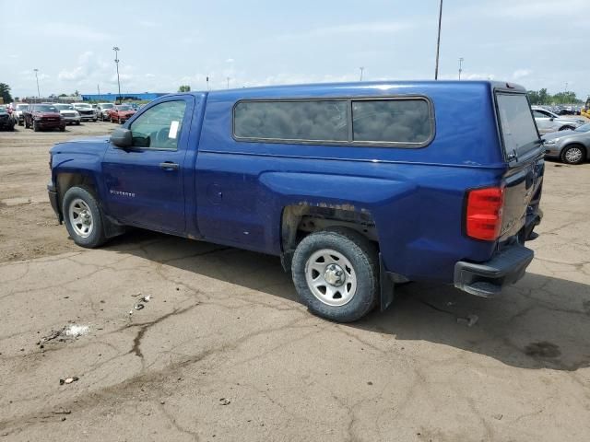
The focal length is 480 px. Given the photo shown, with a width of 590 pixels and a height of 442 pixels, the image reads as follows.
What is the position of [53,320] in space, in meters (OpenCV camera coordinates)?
(-2.03, 0.84, 3.98)

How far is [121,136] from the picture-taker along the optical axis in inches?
199

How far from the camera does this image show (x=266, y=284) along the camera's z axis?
15.9ft

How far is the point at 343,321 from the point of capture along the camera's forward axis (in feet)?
13.0

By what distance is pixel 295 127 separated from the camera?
4.07 meters

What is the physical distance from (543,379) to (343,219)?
72.1 inches

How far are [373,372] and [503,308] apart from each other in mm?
1758

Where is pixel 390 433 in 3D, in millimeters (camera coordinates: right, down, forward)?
(537, 1196, 2676)

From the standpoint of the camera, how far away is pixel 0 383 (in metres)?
3.10

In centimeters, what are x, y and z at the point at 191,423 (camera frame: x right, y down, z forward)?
(-60, 116, 274)

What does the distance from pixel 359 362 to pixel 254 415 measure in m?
0.94

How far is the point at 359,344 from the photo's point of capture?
144 inches

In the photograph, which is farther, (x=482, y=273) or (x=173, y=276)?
(x=173, y=276)

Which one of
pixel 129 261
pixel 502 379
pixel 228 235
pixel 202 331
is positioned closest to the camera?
pixel 502 379

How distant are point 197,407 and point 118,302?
1.86 meters

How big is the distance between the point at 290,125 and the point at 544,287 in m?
3.07

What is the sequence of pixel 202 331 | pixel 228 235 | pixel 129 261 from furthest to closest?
pixel 129 261
pixel 228 235
pixel 202 331

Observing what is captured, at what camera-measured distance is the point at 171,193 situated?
191 inches

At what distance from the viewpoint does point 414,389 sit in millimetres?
3088

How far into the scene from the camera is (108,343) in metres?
3.64

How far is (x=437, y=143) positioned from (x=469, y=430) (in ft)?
6.11

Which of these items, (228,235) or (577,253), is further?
(577,253)

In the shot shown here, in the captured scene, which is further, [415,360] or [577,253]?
[577,253]
